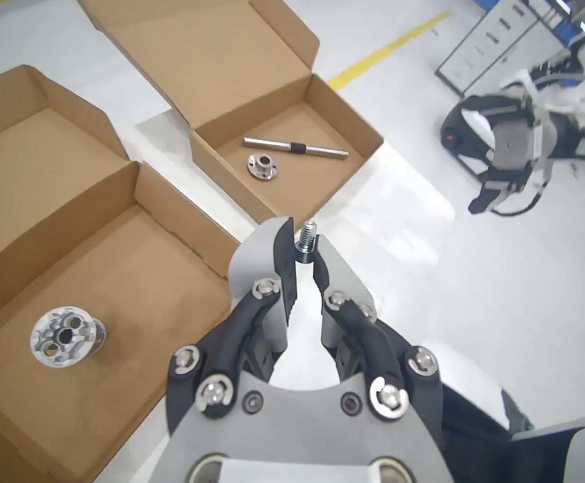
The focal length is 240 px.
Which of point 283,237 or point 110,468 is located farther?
point 110,468

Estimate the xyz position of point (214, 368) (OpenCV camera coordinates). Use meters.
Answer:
(-0.023, 0.037, 0.067)

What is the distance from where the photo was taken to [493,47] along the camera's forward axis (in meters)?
1.721

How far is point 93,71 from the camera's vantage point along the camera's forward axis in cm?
92.1

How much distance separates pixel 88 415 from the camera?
0.811 ft

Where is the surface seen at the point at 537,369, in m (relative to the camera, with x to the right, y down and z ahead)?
(1.461, 0.765, 1.304)

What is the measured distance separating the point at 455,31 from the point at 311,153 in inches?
150.12

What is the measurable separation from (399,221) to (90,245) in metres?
0.551

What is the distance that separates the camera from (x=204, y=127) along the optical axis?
1.168 ft

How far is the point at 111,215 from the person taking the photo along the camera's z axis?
32.0 cm

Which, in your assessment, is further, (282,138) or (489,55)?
(489,55)

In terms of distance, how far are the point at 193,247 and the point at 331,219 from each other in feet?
0.839

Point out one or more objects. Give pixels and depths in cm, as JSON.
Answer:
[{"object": "flange", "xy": [260, 165], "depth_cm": 42.7}, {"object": "small bolt", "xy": [305, 234], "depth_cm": 12.8}, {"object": "slim shaft", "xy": [294, 148], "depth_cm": 46.6}, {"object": "drilled hub", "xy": [67, 337], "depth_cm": 22.6}]

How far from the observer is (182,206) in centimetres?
30.5

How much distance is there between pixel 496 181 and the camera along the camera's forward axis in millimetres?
275

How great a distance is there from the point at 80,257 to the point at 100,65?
117.1 centimetres

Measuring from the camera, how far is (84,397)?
0.824ft

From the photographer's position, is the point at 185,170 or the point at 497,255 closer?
the point at 185,170
